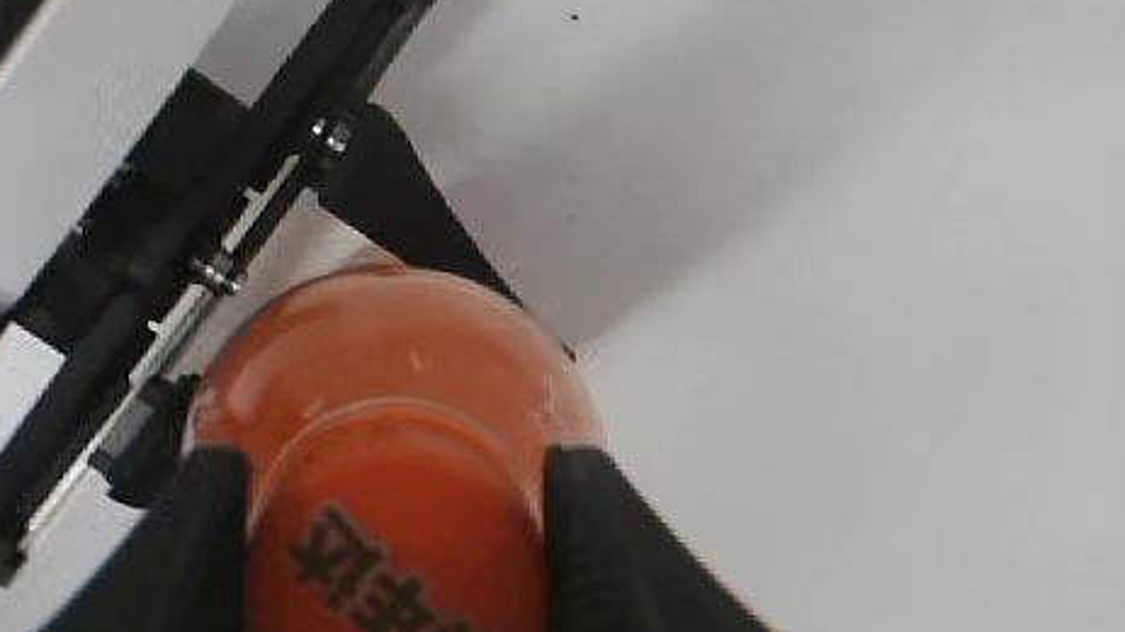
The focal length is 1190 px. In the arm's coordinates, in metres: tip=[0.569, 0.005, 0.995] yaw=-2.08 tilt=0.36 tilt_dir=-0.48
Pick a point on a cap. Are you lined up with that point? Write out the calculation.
Cap: pixel (399, 606)
Spot straight below the gripper: (400, 540)
Error right in the picture ~ -0.001 m
Error up in the picture ~ -0.003 m
Picture right, in the arm's axes = (cos(yaw), sin(yaw)) = (cos(-2.08), sin(-2.08)) = (-0.487, -0.873)
Picture up, in the arm's axes = (-sin(yaw), cos(yaw)) = (0.873, -0.487)
Move = error right * picture right + error up * picture up = -0.001 * (-0.487, -0.873) + (-0.003) * (0.873, -0.487) = (-0.002, 0.002) m
Target = tip + move = (0.569, 0.005) + (-0.002, 0.002) = (0.567, 0.007) m
Distance to move = sqrt((-0.002)**2 + 0.002**2) = 0.003 m
Lined up (within 0.02 m)? 0.003 < 0.02, so yes
